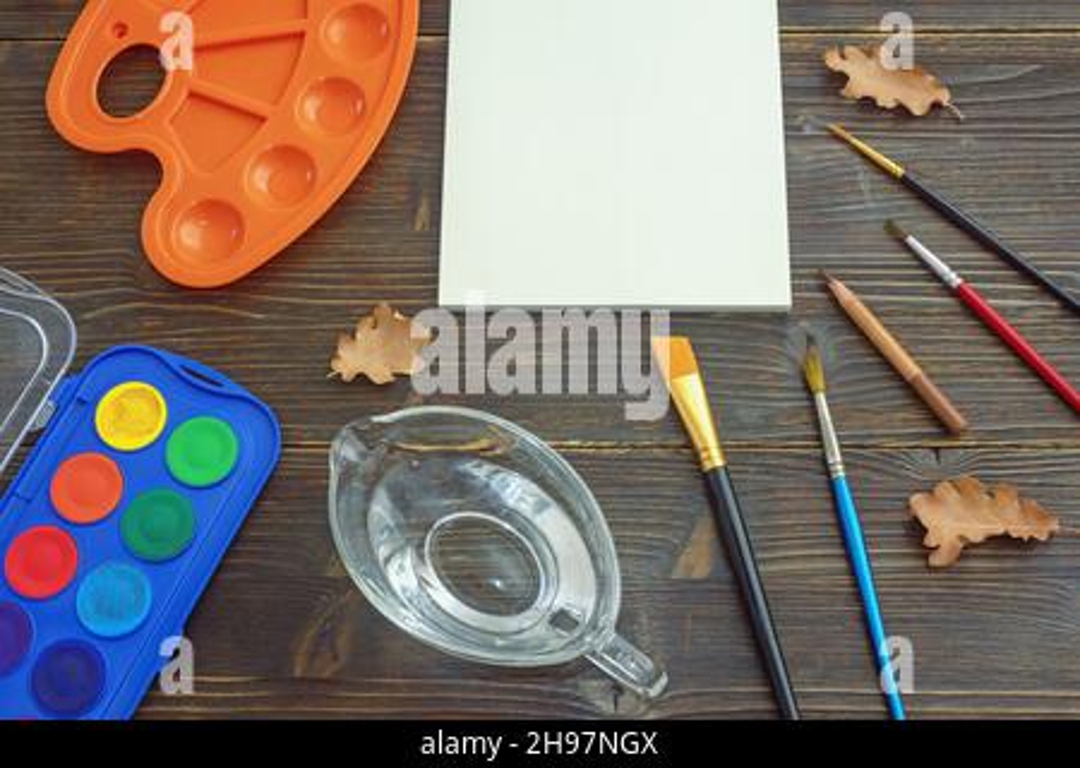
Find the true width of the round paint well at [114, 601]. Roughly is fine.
In reality, the round paint well at [114, 601] is 3 centimeters wide.
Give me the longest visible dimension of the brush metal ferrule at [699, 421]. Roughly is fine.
In the real world, the longest dimension of the brush metal ferrule at [699, 421] is about 4 centimeters.
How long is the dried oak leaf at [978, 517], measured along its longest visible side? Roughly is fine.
The longest measurement of the dried oak leaf at [978, 517] is around 5 centimeters.
